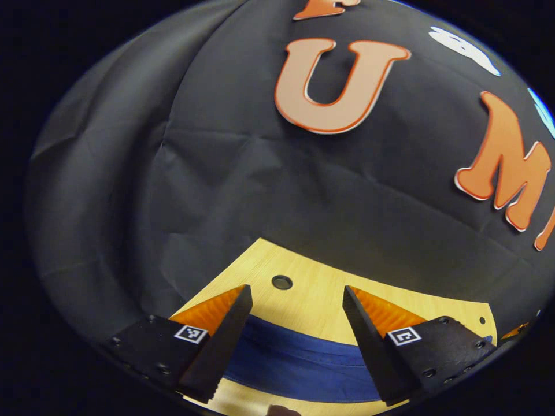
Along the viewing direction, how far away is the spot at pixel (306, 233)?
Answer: approx. 48.9 cm
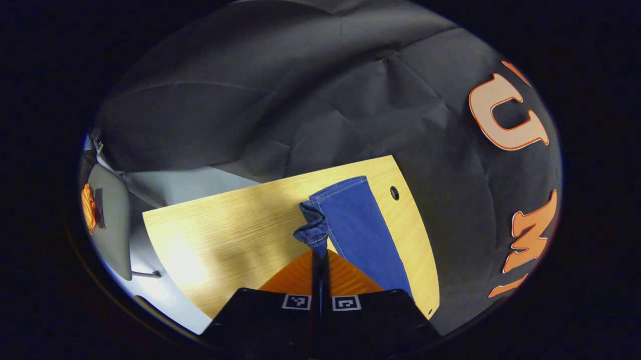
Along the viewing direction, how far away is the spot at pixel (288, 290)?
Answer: approx. 7.3 cm
